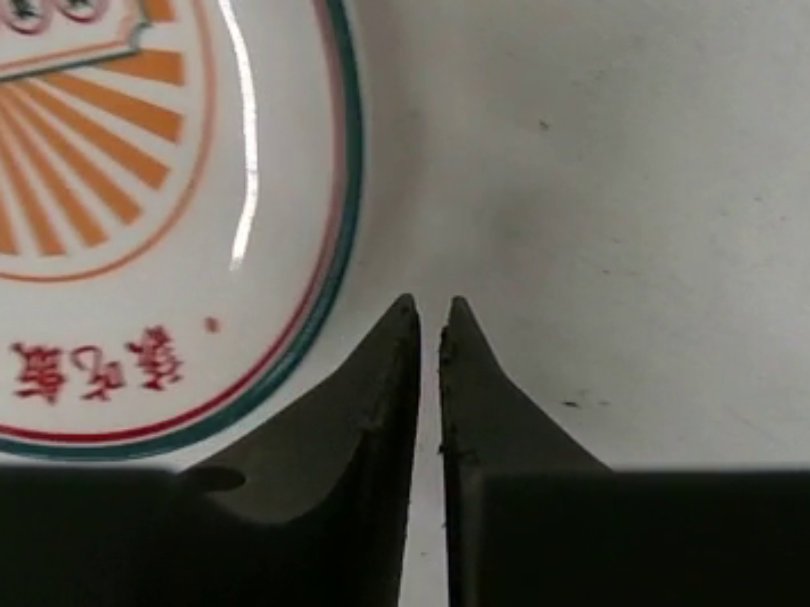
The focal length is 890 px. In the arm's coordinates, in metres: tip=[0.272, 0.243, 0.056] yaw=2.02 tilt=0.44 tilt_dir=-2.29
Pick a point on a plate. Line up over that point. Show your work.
Plate: at (48, 98)
Where the gripper would land: (476, 202)
Error right in the picture ≈ -0.086 m
Error up in the picture ≈ 0.022 m
Picture right, in the arm's axes = (cos(yaw), sin(yaw)) = (cos(2.02), sin(2.02)) = (-0.434, 0.901)
Picture up, in the arm's axes = (-sin(yaw), cos(yaw)) = (-0.901, -0.434)
Move = error right · picture right + error up · picture up = -0.086 · (-0.434, 0.901) + 0.022 · (-0.901, -0.434) = (0.018, -0.087) m
Target = tip + move = (0.272, 0.243) + (0.018, -0.087) = (0.290, 0.156) m
Distance to move = √(0.018² + (-0.087)²) = 0.089 m
Lined up before moving (within 0.02 m)? 0.089 ≥ 0.02, so no
